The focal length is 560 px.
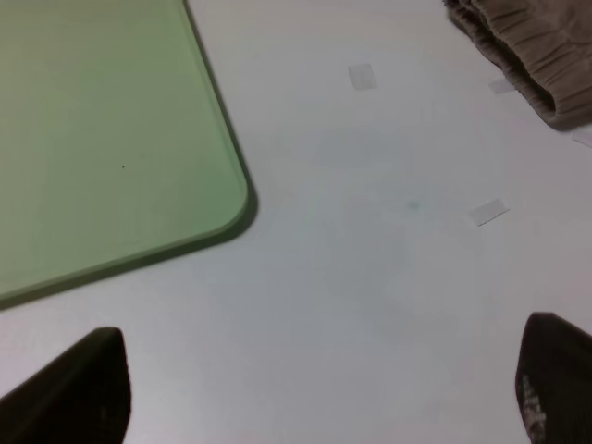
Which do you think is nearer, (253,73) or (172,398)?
(172,398)

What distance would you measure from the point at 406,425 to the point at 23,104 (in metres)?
0.383

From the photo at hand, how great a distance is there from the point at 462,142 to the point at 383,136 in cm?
6.0

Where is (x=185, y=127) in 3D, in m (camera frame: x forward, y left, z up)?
(0.447, 0.087, 0.074)

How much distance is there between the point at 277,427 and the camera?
0.329 m

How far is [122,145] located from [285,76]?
146 millimetres

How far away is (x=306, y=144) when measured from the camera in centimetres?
43.8

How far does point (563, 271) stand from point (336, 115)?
0.202 meters

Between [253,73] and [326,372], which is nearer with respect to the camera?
[326,372]

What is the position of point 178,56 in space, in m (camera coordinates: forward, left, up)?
(0.489, 0.101, 0.141)

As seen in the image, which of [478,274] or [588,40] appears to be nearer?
[478,274]

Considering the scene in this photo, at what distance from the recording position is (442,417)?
1.075 feet

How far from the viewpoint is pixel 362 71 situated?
474 millimetres

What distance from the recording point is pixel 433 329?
13.98 inches

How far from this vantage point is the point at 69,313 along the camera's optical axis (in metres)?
0.372

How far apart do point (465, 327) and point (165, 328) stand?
7.52 inches

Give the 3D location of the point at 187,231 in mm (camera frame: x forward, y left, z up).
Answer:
(395, 76, -8)

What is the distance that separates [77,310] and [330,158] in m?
0.209

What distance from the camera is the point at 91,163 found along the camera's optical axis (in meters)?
0.431

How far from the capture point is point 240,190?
412 mm

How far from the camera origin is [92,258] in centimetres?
38.8
